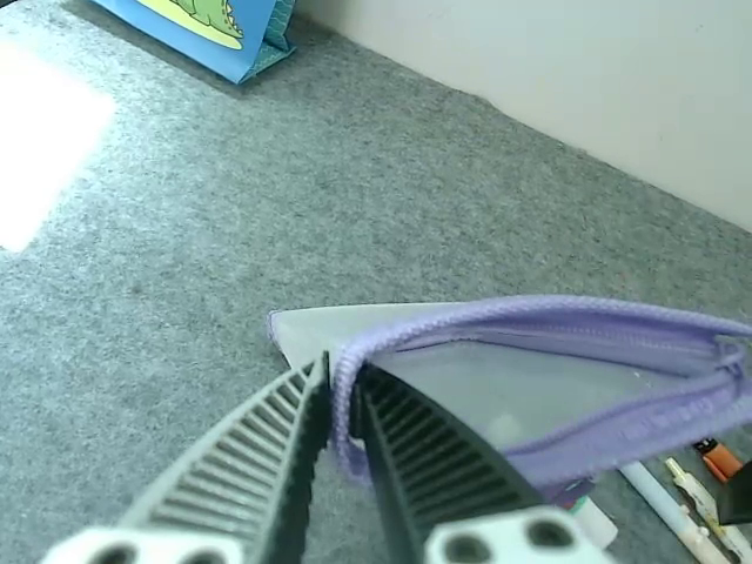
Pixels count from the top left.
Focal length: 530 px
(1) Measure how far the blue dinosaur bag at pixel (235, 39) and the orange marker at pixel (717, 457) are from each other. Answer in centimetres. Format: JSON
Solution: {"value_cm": 45}
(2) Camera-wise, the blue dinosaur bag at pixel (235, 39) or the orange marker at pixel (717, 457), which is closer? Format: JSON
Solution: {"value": "orange marker"}
